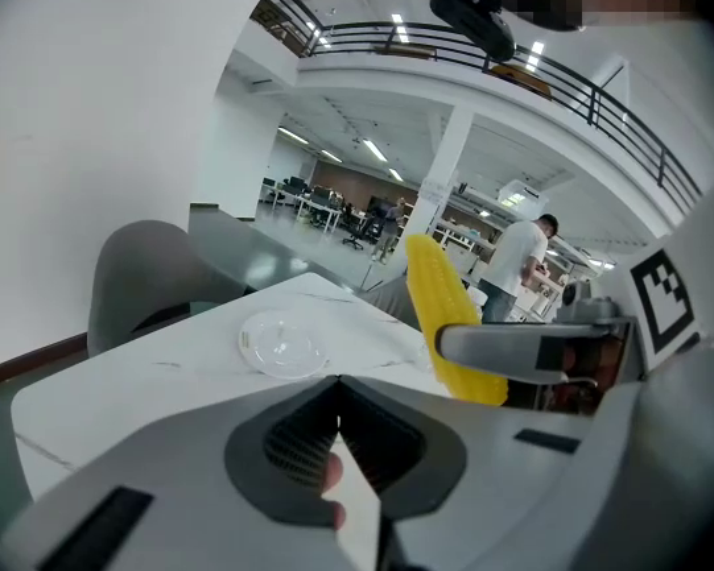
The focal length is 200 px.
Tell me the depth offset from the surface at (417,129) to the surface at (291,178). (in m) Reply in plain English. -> Roughly 2.13 meters farther from the camera.
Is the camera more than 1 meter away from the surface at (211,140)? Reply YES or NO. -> YES
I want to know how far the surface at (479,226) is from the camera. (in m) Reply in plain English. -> I'd say 4.87 meters.
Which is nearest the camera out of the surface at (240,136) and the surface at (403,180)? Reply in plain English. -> The surface at (240,136) is in front.
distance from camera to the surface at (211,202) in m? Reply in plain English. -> I'd say 3.11 meters.
